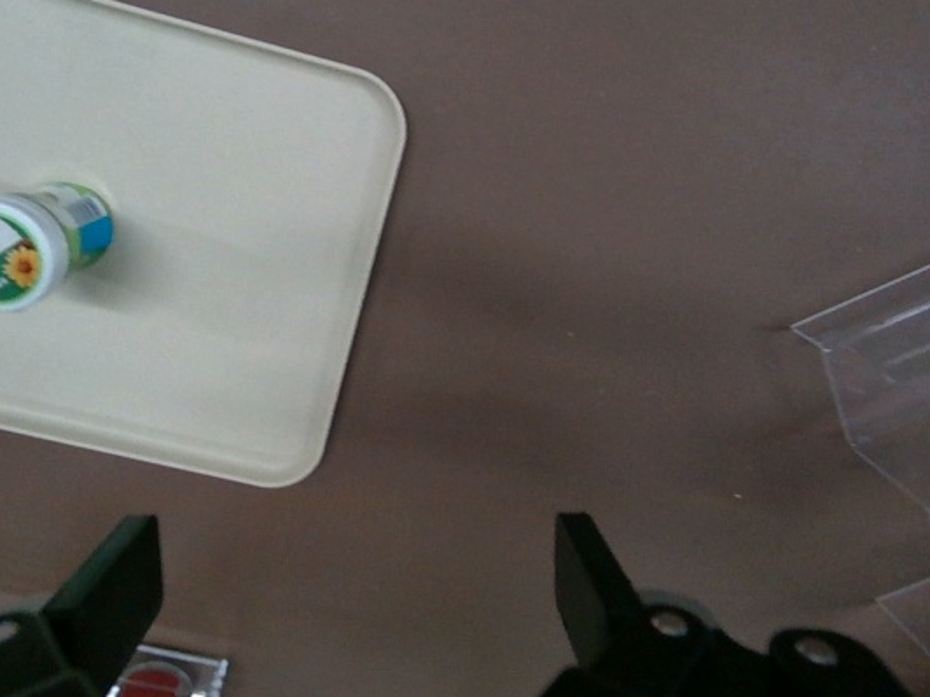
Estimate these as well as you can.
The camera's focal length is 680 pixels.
Estimate the left/right move needed to align the gripper with the green gum. Reply in plain English.
Around 17.5 centimeters left.
What translation of the gripper, in its own frame, lands the fingertips on the tray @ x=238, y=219? Reply in plain English.
9.0 centimeters left, 6.2 centimeters up and 25.6 centimeters forward.
Would a 38 centimeters advance of the TCP along its approach vector fall short of the green gum? (Y/N)
N.
I'd like to know the vertical offset, gripper frame, from my fingers' line to the green gum. Reply in plain English.
You need 5.1 centimeters up.
